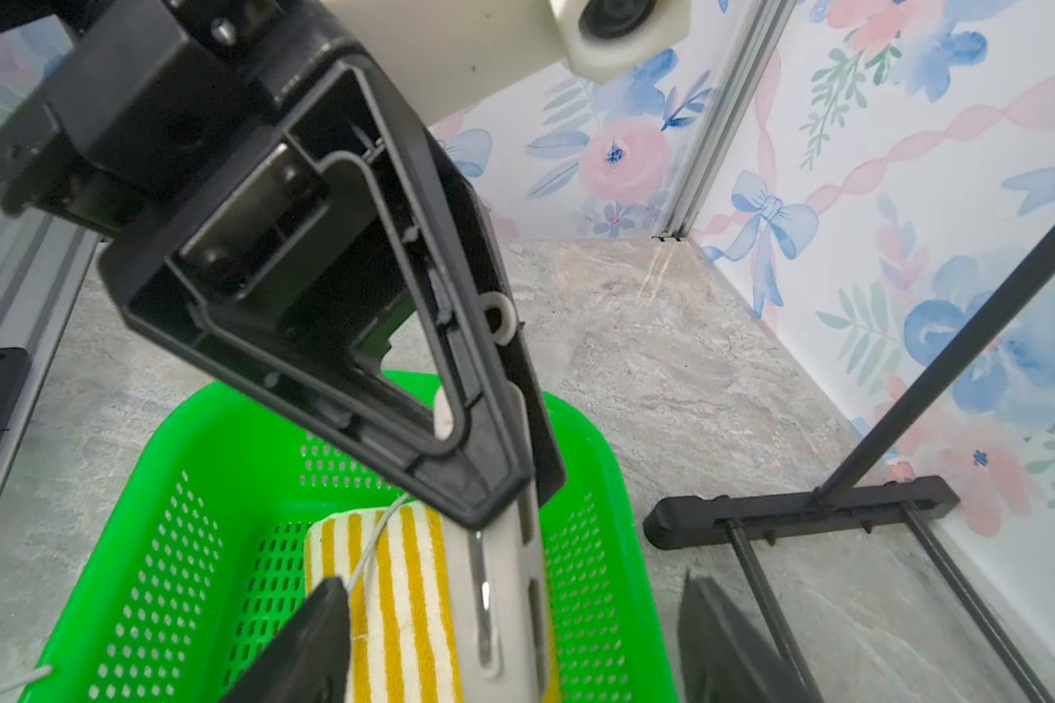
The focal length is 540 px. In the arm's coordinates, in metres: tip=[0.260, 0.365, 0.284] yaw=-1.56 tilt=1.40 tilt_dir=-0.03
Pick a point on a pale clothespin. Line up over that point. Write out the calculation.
Pale clothespin: pixel (508, 640)
Going straight down, the gripper lands at: (531, 609)
Error right in the picture ~ -0.003 m
Error up in the picture ~ -0.004 m
Picture right, in the arm's axes = (cos(yaw), sin(yaw)) = (cos(-1.56), sin(-1.56)) = (0.011, -1.000)
Picture up, in the arm's axes = (-sin(yaw), cos(yaw)) = (1.000, 0.011)
Move = error right * picture right + error up * picture up = -0.003 * (0.011, -1.000) + (-0.004) * (1.000, 0.011) = (-0.004, 0.003) m
Goal = tip + move = (0.260, 0.365) + (-0.004, 0.003) = (0.256, 0.368) m
Length of the move = sqrt((-0.004)**2 + 0.003**2) = 0.005 m
Lined up to begin with (within 0.02 m)? 0.005 < 0.02, so yes
